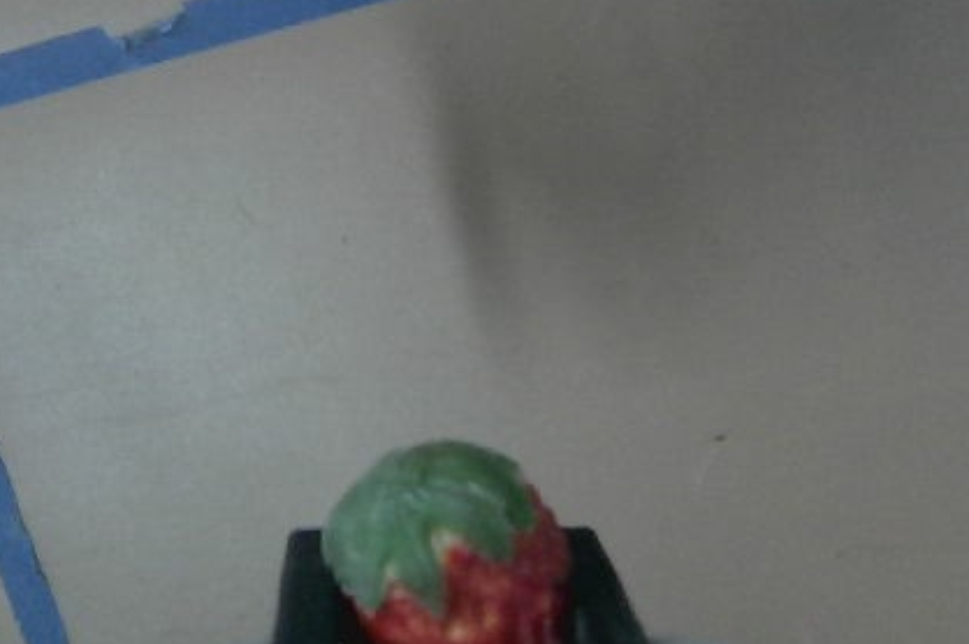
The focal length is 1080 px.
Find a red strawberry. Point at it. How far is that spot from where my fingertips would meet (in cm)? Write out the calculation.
Where the fingertips would meet: pixel (442, 596), depth: about 16.0 cm
Red strawberry: pixel (446, 552), depth: about 12.7 cm
Forward = object depth - fingertip depth = 12.7 - 16.0 = -3.3 cm
Right of the fingertips: about -0.2 cm
Down from the fingertips: about -1.7 cm
Distance = sqrt(forward^2 + right^2 + down^2) = sqrt((-3.3)^2 + (-0.2)^2 + (-1.7)^2) = 3.7 cm
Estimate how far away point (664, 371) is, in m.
0.219
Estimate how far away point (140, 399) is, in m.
0.224
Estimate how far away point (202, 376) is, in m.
0.223
